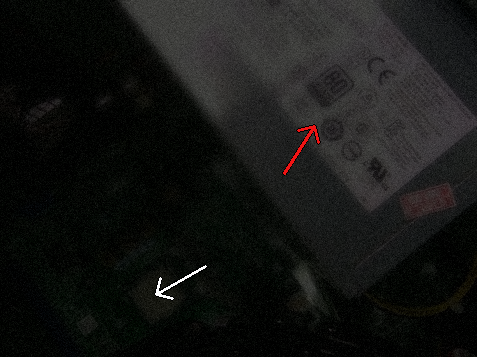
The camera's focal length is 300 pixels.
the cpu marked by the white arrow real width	33 millimeters
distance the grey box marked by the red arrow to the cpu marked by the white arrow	181 millimeters
